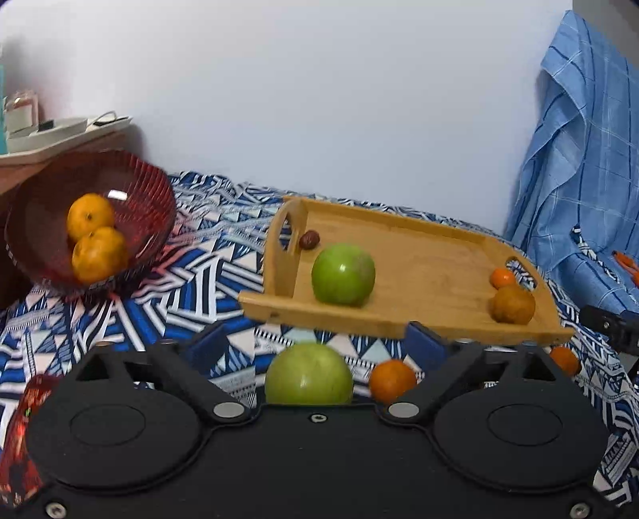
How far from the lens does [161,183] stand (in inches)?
12.88

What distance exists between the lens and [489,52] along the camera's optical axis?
47.7 cm

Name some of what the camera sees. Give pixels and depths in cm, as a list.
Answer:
- green apple [343,273]: 24.1 cm
- wooden tray [419,255]: 38.6 cm
- red ribbed bowl [139,207]: 32.0 cm
- small tangerine [503,277]: 33.3 cm
- small dark red fruit [309,239]: 34.2 cm

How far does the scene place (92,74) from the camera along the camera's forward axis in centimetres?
43.9

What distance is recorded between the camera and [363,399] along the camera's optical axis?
19.8 cm

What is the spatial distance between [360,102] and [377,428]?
0.601 m

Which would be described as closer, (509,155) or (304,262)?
(304,262)

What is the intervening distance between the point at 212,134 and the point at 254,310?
1.529 feet

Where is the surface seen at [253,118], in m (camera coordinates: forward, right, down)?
(0.550, -0.131, -0.270)

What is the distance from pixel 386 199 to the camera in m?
0.654

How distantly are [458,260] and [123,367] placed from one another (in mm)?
417

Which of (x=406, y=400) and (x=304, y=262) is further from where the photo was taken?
(x=304, y=262)

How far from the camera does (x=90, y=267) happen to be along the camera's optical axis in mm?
222

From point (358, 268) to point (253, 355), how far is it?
110 millimetres

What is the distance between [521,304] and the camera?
254mm

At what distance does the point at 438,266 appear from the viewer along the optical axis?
369 mm

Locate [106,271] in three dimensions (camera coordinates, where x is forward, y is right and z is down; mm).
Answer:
(230, -201, 18)
